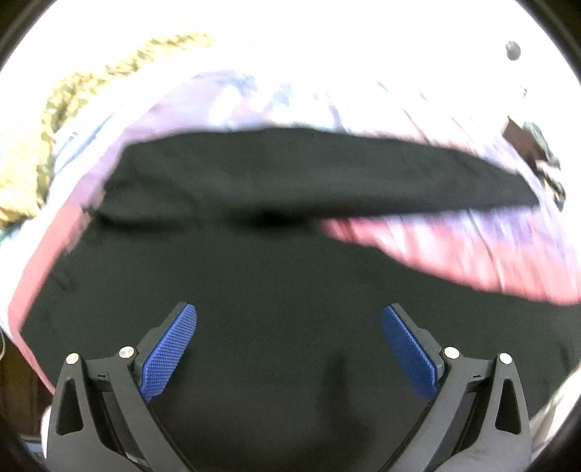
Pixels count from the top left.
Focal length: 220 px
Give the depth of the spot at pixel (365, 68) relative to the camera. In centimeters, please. 68.2 cm
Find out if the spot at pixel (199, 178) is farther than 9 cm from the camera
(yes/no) yes
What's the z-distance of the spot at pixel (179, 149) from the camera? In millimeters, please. 257 mm
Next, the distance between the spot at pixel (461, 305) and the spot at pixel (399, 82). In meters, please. 0.819 m
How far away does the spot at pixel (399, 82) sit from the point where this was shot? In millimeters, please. 595 mm
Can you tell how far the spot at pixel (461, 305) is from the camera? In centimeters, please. 14.7 cm
